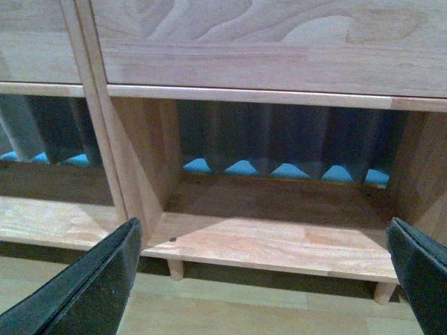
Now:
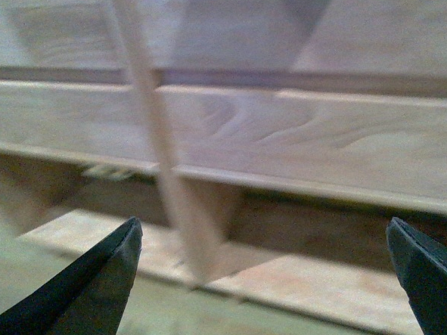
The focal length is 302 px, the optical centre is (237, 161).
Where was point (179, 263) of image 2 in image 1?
hidden
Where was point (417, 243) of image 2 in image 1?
on the gripper
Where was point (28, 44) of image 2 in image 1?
out of view
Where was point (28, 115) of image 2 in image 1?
out of view
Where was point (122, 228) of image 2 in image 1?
on the gripper
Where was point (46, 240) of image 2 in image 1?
out of view
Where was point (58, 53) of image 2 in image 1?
out of view
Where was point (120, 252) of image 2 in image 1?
on the gripper
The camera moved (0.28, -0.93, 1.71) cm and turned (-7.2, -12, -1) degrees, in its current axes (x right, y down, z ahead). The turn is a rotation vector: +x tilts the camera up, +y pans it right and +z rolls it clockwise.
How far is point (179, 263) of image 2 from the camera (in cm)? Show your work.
Match in image 1: hidden, so can't triangulate
Depth by eye ≈ 79.7 cm
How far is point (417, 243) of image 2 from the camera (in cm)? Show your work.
Match in image 1: it moves with the camera, so can't triangulate
Depth by eye ≈ 8.6 cm
